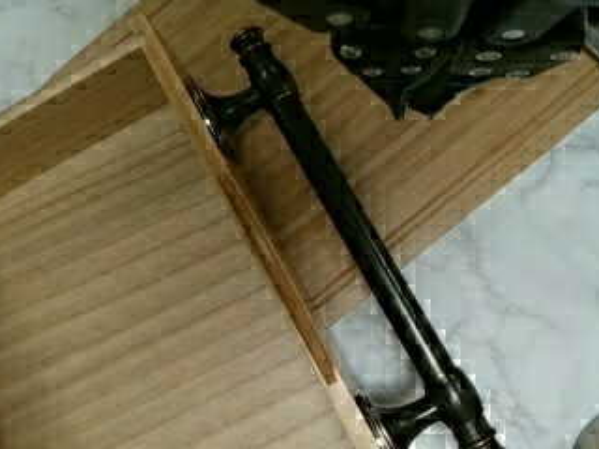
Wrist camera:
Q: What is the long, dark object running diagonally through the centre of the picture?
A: It is a dark, glossy handle bar.
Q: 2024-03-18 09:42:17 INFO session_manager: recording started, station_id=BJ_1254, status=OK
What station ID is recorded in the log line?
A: The station ID recorded in the log line is BJ_1254.
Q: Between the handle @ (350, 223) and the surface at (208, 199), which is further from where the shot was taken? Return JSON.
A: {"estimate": "surface at (208, 199)"}
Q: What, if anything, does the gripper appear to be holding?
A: Nothing visible.
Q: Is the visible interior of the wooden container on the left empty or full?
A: The visible part of its interior is empty.
